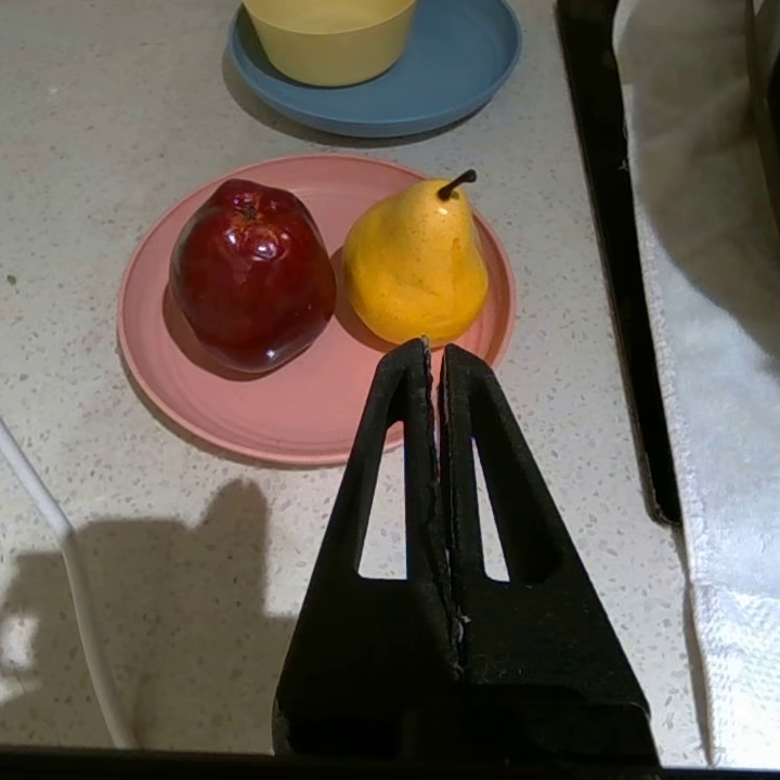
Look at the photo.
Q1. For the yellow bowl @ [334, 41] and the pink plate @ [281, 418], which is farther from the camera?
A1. The yellow bowl

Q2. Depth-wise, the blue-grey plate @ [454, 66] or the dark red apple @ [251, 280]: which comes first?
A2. The dark red apple

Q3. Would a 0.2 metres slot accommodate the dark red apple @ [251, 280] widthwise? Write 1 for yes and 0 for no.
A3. 1

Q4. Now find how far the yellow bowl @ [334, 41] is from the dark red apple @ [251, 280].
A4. 9.1 inches

